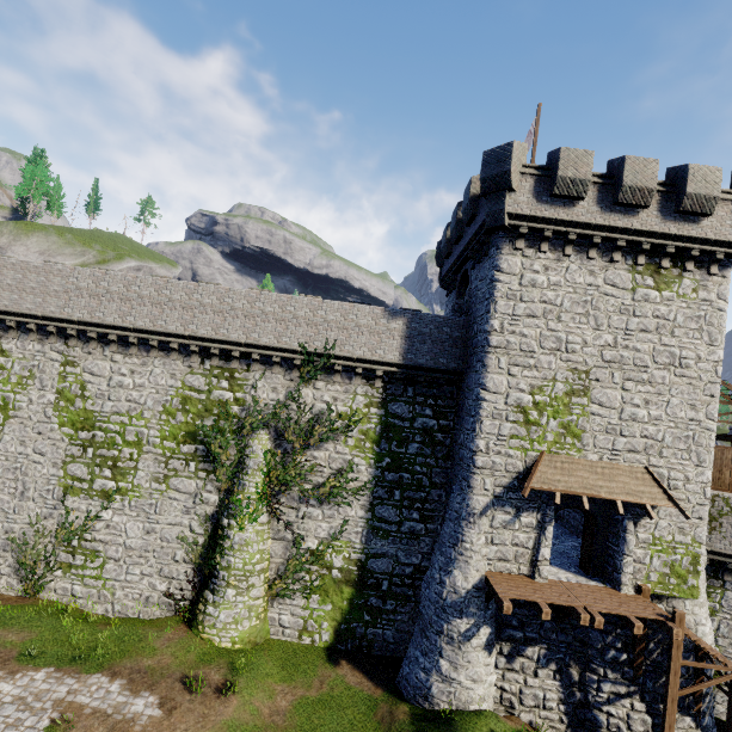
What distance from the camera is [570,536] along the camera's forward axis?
20.8 metres

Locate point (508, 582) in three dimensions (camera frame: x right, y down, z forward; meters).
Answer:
(5.44, 8.30, 14.63)

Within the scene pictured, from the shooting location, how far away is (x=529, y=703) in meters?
14.9

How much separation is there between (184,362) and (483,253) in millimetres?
14970

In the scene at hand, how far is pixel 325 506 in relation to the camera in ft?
60.2

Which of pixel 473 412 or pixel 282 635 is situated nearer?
pixel 473 412

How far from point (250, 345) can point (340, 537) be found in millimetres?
10177

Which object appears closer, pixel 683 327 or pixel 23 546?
pixel 683 327

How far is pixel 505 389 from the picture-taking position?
15649 mm

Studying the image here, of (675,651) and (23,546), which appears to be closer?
(675,651)

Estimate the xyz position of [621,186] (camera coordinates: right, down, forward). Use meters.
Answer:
(10.03, -7.02, 15.10)

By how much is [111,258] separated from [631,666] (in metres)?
68.7

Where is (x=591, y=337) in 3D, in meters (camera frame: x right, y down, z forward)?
(9.27, -1.16, 15.76)

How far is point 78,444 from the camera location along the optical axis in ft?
60.5

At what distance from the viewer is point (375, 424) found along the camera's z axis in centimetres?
1853

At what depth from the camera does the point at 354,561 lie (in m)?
18.2

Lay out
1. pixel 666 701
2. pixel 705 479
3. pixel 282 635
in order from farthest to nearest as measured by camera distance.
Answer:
pixel 282 635 → pixel 705 479 → pixel 666 701

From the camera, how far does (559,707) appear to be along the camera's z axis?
14925mm

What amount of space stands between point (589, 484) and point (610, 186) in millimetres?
11944

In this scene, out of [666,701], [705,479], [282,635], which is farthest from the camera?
[282,635]

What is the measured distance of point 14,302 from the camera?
18260 mm

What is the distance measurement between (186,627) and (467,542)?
1322cm

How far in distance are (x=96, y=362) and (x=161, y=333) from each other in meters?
3.73
